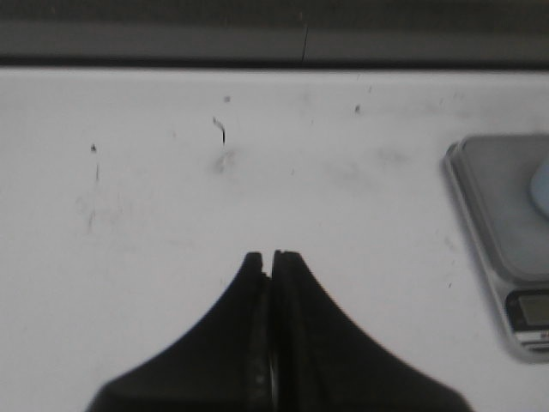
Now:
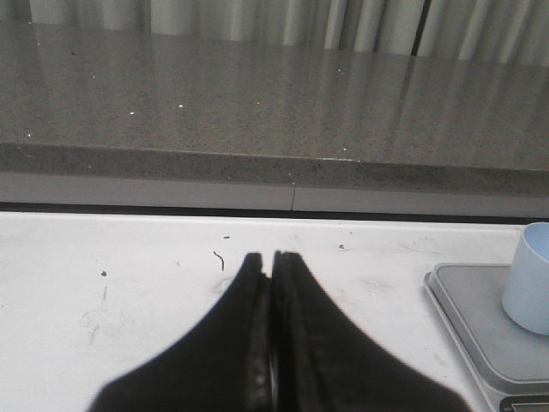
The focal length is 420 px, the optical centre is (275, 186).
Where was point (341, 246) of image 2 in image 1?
[358, 108]
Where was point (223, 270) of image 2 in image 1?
[224, 143]
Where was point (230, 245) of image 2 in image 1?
[231, 109]
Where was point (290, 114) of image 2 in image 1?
out of view
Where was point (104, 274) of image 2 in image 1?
[94, 149]
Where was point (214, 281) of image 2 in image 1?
[215, 157]
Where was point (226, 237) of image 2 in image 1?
[227, 98]
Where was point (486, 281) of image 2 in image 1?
[518, 159]
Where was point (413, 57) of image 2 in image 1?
out of view
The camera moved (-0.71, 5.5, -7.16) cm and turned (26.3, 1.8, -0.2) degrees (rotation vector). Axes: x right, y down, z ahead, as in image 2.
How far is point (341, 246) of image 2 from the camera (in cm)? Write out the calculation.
In image 1: (358, 108)
Lens distortion: small
With the camera's turn undone = (358, 108) rotated by (-26.3, -1.8, 0.2) degrees = (346, 305)
Shift in y = 305 - 246 = 59 px
Pixels from centre = 305 - 186 = 119 px
Depth = (focal length × move down - pixels from centre × move ahead) / shift = (420 × 5.5 - 119 × (-7.16)) / 59 = (2310 - (-852.04)) / 59 = 3162.04 / 59 = 53.6 cm
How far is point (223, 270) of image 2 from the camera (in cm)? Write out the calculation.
In image 1: (224, 143)
Lens distortion: small
With the camera's turn undone = (224, 143) rotated by (-26.3, -1.8, 0.2) degrees = (207, 343)
Shift in y = 343 - 270 = 73 px
Pixels from centre = 343 - 186 = 157 px
Depth = (focal length × move down - pixels from centre × move ahead) / shift = (420 × 5.5 - 157 × (-7.16)) / 73 = (2310 - (-1124.12)) / 73 = 3434.12 / 73 = 47.0 cm
